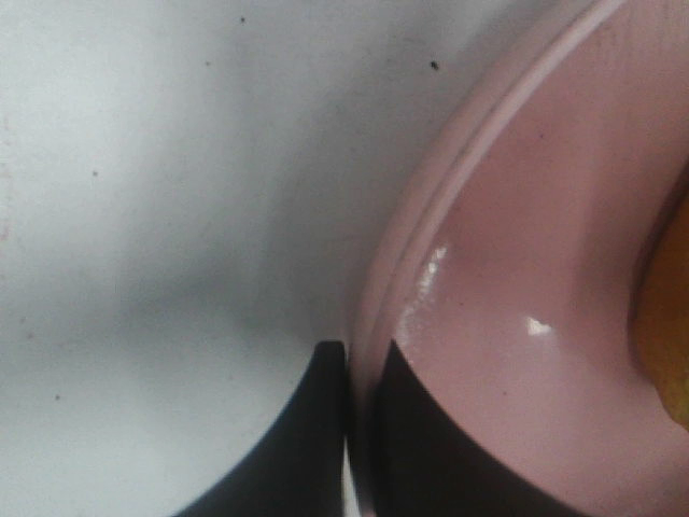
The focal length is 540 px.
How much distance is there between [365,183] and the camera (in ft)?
0.410

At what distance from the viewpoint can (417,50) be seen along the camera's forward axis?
11.8 centimetres

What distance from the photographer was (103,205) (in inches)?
4.26

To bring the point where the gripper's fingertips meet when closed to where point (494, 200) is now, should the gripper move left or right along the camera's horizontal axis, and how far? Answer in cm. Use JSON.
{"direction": "right", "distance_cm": 2.9}

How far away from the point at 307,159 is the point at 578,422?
0.105 metres

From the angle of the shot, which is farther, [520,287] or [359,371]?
[520,287]

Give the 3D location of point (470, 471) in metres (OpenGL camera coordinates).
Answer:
(0.016, -0.030, -0.069)

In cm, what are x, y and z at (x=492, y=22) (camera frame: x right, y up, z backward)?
(3.3, 4.8, -12.0)

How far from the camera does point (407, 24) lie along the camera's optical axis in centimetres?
11.6

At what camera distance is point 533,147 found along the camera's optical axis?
4.72 inches

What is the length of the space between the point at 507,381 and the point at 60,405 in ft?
0.345

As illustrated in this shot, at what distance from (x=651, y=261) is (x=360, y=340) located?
8.2 cm

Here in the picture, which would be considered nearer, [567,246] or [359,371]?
[359,371]

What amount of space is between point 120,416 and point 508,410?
96mm

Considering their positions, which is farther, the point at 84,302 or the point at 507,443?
the point at 507,443

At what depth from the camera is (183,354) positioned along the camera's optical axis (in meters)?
0.124

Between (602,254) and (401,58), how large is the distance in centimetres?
7.1

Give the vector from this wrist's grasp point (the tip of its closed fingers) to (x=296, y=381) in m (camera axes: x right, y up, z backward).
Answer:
(-0.017, 0.003, -0.020)

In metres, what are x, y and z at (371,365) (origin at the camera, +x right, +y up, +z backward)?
(0.005, -0.024, -0.103)

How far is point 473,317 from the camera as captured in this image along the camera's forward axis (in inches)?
5.08

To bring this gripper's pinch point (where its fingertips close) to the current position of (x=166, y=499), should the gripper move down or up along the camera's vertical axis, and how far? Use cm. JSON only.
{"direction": "down", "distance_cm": 2.6}

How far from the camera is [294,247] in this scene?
0.406 ft

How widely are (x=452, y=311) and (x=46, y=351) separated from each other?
8.9cm

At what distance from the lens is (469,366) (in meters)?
0.133

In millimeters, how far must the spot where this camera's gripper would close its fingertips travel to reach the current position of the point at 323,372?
23
